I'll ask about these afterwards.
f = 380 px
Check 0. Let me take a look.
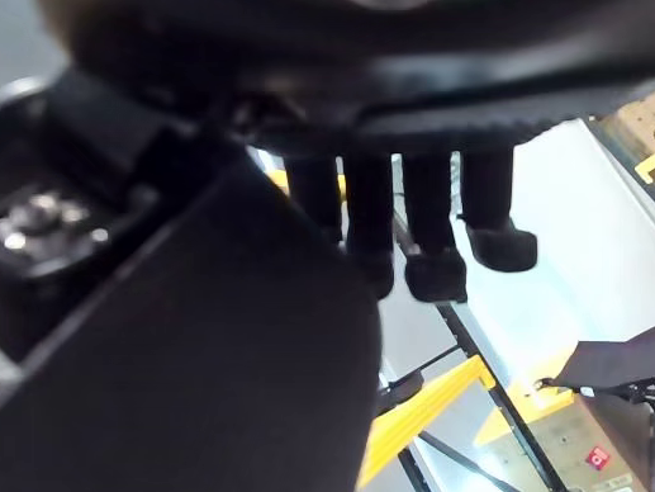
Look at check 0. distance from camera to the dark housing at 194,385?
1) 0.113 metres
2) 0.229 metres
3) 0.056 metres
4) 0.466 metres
3
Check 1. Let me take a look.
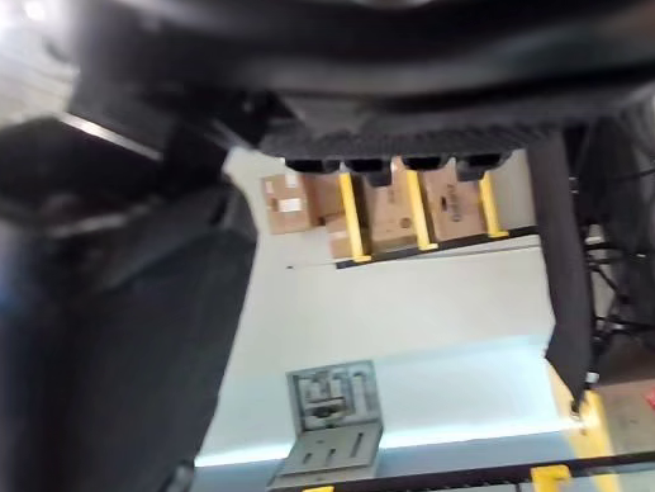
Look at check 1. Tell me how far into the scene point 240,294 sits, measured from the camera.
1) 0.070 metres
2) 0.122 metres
1
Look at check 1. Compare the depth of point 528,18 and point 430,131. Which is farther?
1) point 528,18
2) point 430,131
2
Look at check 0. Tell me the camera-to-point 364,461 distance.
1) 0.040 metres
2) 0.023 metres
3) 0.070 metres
3
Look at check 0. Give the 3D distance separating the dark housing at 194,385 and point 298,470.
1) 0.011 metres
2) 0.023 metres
2
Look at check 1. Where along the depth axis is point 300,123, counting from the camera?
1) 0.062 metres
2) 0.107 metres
1
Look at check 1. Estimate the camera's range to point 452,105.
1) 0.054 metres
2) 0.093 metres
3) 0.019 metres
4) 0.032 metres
1
